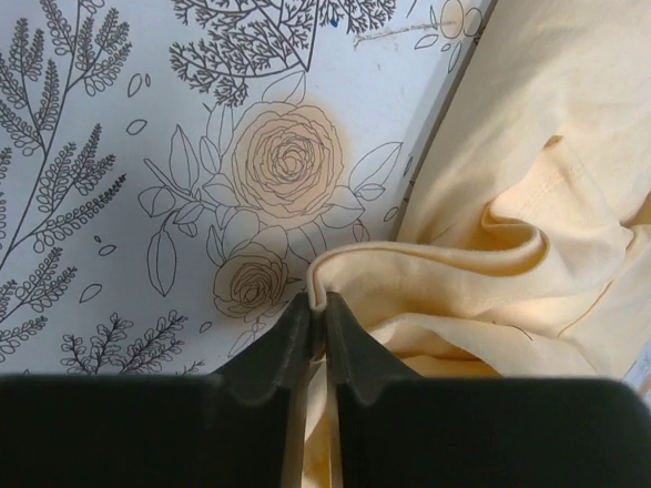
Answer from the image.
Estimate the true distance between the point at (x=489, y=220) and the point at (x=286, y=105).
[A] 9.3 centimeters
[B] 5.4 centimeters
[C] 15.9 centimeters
A

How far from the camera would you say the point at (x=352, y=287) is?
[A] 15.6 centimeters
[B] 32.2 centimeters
A

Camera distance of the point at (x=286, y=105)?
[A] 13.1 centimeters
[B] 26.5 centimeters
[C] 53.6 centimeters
A

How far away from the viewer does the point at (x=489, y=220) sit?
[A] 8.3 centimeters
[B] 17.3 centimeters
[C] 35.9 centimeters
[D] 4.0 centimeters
B

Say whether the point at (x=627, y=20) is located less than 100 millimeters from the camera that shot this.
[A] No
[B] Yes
A

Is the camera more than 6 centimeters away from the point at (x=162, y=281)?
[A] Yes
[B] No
A

